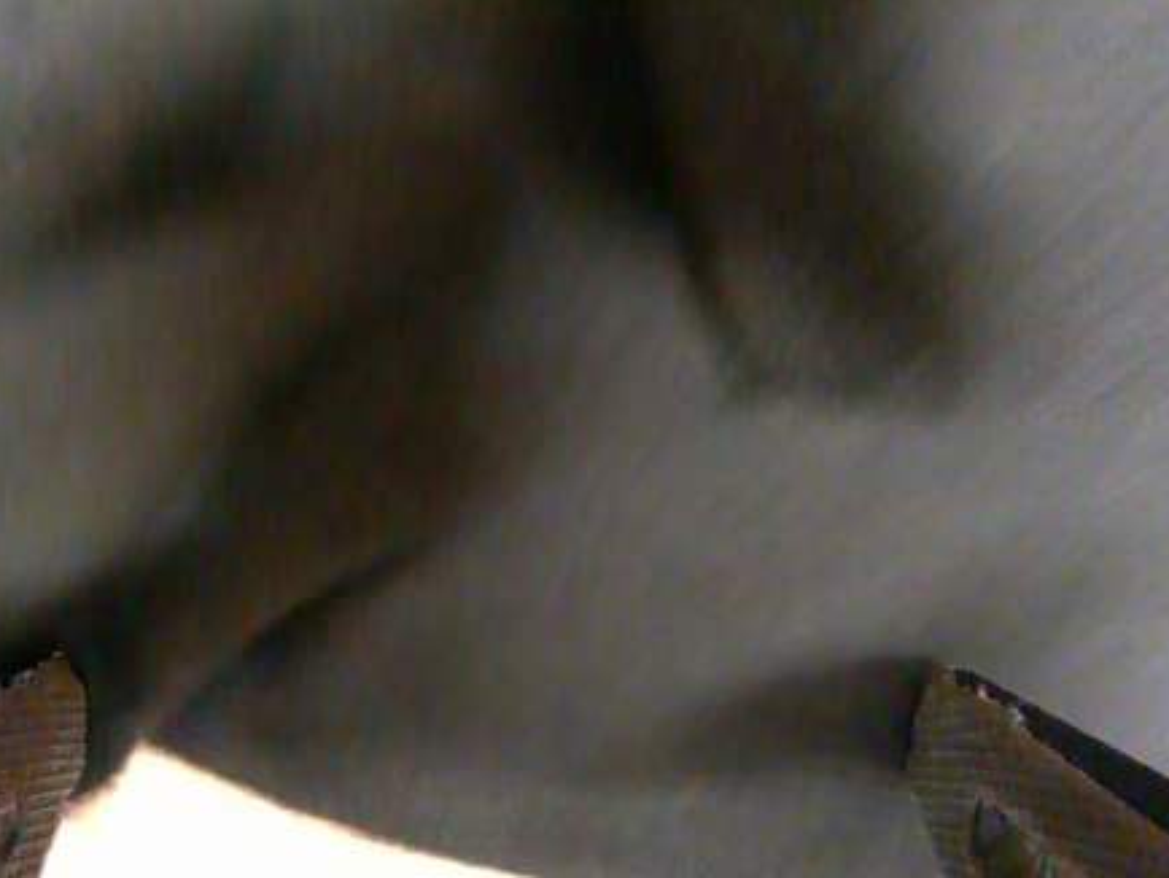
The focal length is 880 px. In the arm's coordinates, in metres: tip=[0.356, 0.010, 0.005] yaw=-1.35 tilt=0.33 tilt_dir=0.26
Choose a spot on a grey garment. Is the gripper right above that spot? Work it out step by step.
Grey garment: pixel (637, 688)
Going straight down, the gripper lands at: (497, 669)
Error right in the image ≈ 0.016 m
Error up in the image ≈ -0.002 m
Image right, in the arm's axes = (cos(yaw), sin(yaw)) = (cos(-1.35), sin(-1.35)) = (0.219, -0.976)
Image up, in the arm's axes = (-sin(yaw), cos(yaw)) = (0.976, 0.219)
Move = error right * image right + error up * image up = 0.016 * (0.219, -0.976) + (-0.002) * (0.976, 0.219) = (0.002, -0.016) m
Target = tip + move = (0.356, 0.010) + (0.002, -0.016) = (0.358, -0.006) m
Length of the move = sqrt(0.002^2 + (-0.016)^2) = 0.016 m
Lined up (within 0.02 m)? 0.016 < 0.02, so yes
